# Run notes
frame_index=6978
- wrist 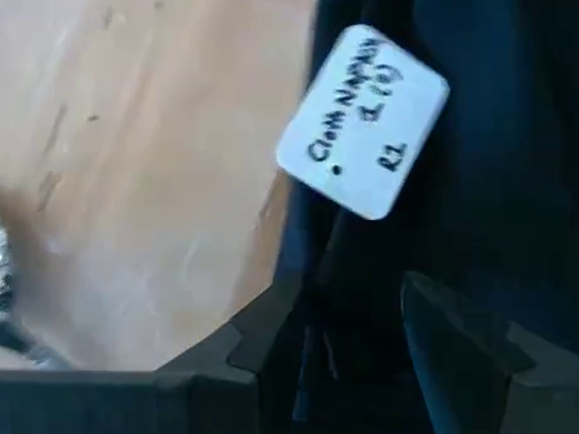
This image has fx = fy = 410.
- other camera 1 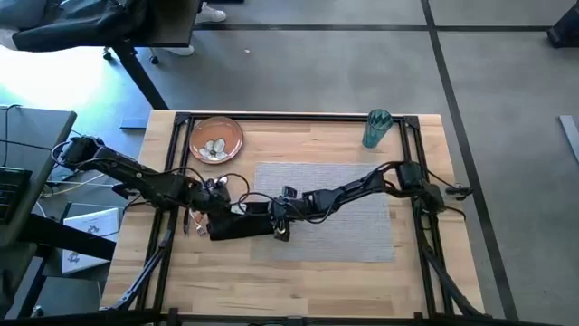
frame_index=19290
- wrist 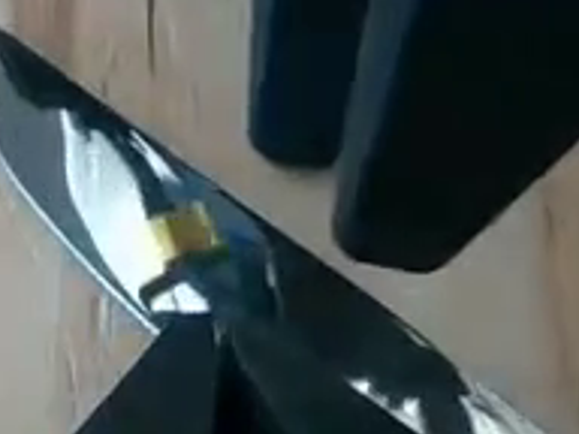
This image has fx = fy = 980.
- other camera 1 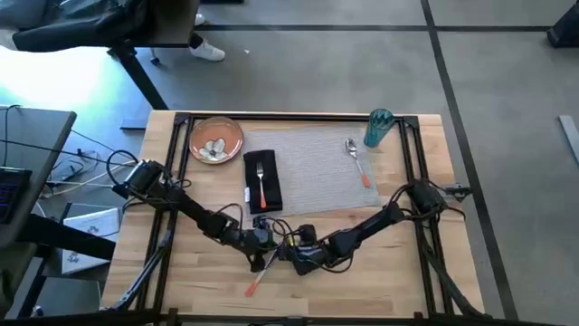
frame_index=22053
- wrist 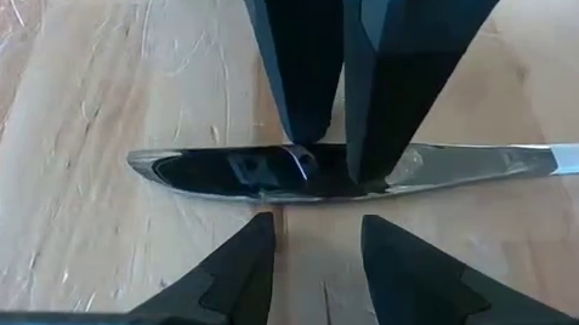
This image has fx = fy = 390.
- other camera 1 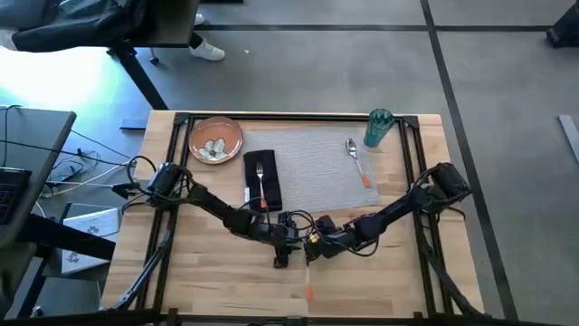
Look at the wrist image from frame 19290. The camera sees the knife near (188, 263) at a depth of 4.3 inches.
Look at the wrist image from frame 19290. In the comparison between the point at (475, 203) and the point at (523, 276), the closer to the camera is the point at (475, 203).
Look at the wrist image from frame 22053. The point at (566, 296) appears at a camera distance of 4.3 inches.
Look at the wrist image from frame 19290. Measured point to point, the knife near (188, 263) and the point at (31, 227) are 0.8 inches apart.
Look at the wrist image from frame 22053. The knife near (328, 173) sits 4.6 inches from the camera.
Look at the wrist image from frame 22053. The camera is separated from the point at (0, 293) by 3.8 inches.
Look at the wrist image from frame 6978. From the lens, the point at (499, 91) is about 5.4 inches away.
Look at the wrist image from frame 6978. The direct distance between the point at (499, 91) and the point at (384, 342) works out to 3.8 inches.
